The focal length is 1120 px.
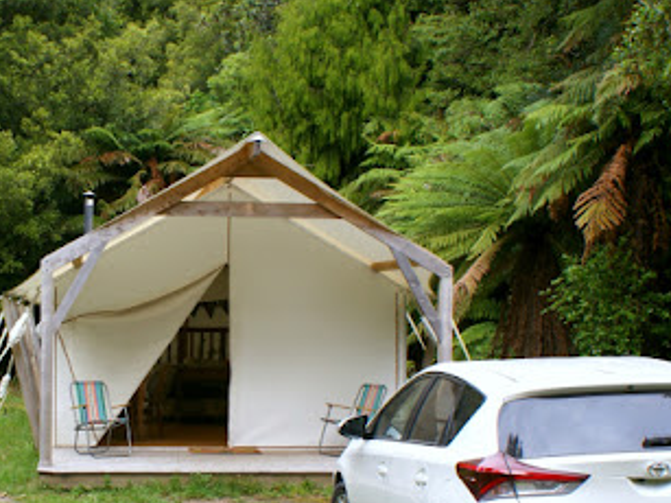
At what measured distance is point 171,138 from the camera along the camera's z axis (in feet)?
68.4

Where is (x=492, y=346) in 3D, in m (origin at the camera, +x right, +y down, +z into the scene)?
(1.85, 1.13, 13.57)

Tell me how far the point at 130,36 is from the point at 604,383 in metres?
16.4

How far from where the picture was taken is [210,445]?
12.5m

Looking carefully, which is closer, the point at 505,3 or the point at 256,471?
the point at 256,471

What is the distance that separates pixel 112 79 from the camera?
65.2 ft

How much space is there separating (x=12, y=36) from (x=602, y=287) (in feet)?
37.6

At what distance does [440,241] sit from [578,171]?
1.99 metres

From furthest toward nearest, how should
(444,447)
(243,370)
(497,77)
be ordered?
(497,77) → (243,370) → (444,447)

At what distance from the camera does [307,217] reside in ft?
34.8

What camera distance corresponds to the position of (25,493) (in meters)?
9.56

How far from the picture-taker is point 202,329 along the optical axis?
15.7 meters

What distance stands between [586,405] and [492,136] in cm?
921

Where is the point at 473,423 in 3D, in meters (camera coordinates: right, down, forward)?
(0.63, 0.80, 5.29)

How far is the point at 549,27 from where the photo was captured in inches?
695

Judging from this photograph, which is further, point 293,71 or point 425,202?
point 293,71

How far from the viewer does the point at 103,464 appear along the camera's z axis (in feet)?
33.0

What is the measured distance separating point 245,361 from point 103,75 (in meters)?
9.71

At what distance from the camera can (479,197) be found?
44.3 ft

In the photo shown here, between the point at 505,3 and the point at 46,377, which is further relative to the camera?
the point at 505,3

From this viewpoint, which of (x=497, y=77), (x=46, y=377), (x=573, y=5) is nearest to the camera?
(x=46, y=377)

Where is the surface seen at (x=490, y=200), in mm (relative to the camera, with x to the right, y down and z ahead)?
(1794, -591, 13508)

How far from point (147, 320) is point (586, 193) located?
15.3ft
